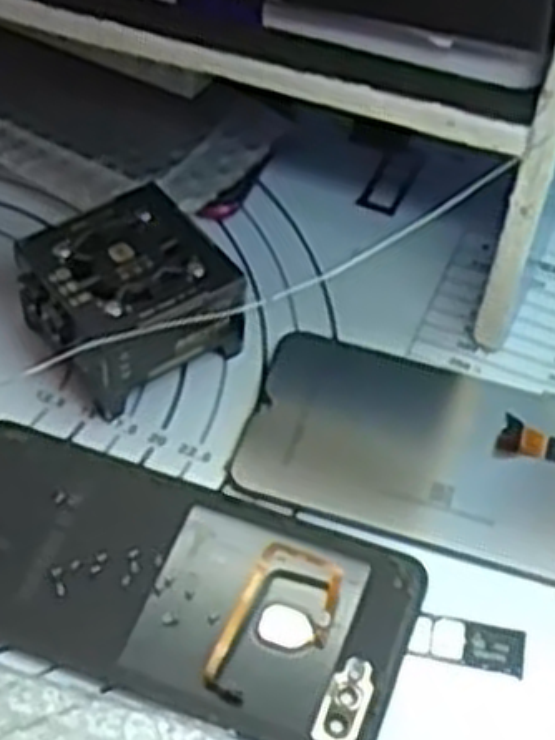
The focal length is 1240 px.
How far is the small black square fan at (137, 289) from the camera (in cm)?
42.0
